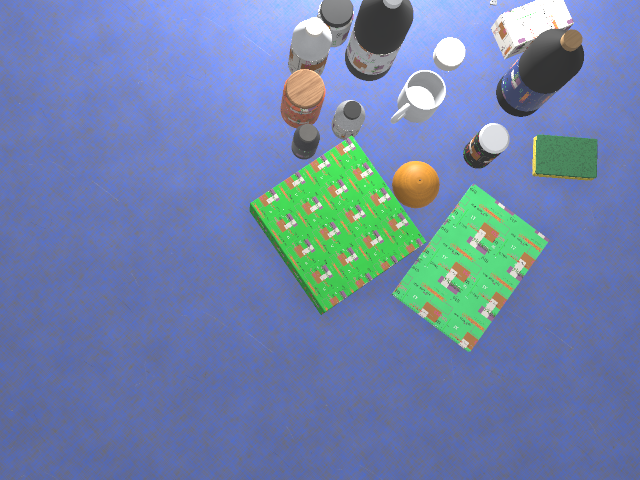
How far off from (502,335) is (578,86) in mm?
485

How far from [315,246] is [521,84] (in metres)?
0.445

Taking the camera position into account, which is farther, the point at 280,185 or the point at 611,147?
the point at 611,147

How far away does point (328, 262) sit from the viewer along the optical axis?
5.831ft

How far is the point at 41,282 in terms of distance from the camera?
181.9 centimetres

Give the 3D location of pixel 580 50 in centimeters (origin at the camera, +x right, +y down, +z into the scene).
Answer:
(41.5, -30.2, 167.5)

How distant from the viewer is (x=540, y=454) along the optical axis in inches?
72.70

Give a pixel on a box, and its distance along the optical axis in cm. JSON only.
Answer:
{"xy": [336, 225], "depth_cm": 178.7}

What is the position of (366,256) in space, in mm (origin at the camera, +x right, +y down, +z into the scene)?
(79, 28, 1784)

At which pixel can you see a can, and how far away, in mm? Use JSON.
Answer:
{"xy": [486, 145], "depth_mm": 1776}

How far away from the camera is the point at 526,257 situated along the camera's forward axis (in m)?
1.877

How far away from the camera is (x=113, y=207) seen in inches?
72.70

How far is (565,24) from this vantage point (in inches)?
73.93

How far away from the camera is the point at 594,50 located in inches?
77.03

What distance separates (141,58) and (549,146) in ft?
2.465

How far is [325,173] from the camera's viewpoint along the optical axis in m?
1.798

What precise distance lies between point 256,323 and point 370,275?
8.76 inches

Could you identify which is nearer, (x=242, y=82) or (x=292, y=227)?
(x=292, y=227)
